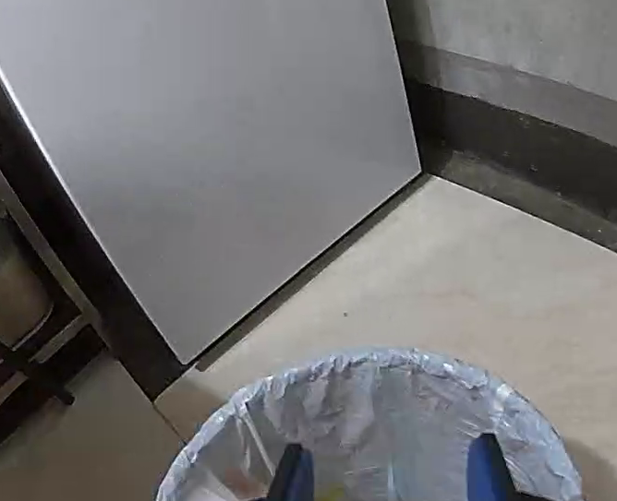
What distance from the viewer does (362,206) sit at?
88.5 cm

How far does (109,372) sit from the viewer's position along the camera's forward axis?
0.851 metres

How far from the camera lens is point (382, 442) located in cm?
41.4

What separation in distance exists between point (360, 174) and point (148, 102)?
14.38 inches

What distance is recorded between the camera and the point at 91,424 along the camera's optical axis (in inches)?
30.76

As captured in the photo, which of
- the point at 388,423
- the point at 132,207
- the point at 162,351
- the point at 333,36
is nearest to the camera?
the point at 388,423

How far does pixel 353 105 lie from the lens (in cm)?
79.6

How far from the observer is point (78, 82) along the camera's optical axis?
0.540 meters

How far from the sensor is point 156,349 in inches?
33.56

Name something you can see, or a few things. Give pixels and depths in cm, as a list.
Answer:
- grey fridge [204,70]: 62.9 cm

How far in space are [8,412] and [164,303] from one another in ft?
1.216

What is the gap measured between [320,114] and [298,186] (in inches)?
4.11

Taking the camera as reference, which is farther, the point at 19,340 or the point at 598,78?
the point at 19,340

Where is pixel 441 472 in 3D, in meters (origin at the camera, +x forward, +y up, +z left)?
(0.416, -0.175, -0.103)

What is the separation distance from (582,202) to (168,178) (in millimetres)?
609

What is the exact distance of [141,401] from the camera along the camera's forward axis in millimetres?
785

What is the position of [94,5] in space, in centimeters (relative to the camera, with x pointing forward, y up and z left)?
(51.6, 25.4, 22.3)

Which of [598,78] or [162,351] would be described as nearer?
[598,78]
